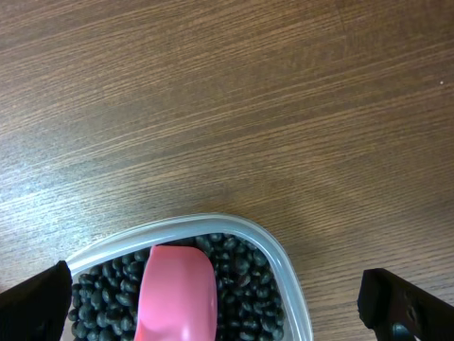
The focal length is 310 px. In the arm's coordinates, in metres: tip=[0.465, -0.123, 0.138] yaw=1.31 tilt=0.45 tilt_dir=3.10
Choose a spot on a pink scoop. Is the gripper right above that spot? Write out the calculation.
Pink scoop: at (178, 293)
Going straight down, the gripper lands at: (235, 233)
Gap right in the picture ≈ -0.030 m
Gap up in the picture ≈ -0.032 m
Picture right, in the arm's axes = (cos(yaw), sin(yaw)) = (cos(1.31), sin(1.31)) = (0.258, 0.966)
Picture up, in the arm's axes = (-sin(yaw), cos(yaw)) = (-0.966, 0.258)
Move = gap right × picture right + gap up × picture up = -0.030 × (0.258, 0.966) + (-0.032) × (-0.966, 0.258) = (0.023, -0.037) m
Goal = tip + move = (0.465, -0.123) + (0.023, -0.037) = (0.488, -0.160) m
Distance to move = √(0.023² + (-0.037)²) = 0.044 m
Lined up (within 0.02 m)? 0.044 ≥ 0.02, so no
